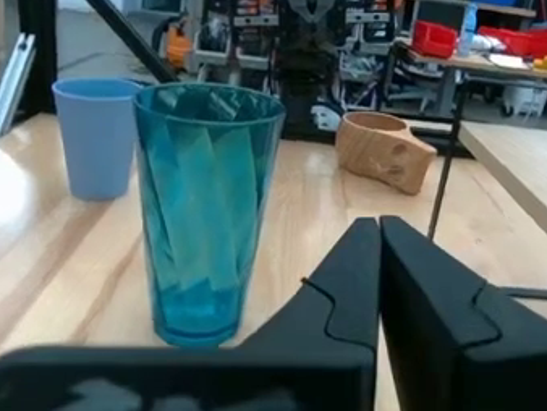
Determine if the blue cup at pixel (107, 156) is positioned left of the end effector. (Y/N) Y
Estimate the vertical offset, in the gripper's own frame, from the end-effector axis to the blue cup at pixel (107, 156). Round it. down: 12 centimetres
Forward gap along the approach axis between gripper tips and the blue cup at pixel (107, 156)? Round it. 36 centimetres
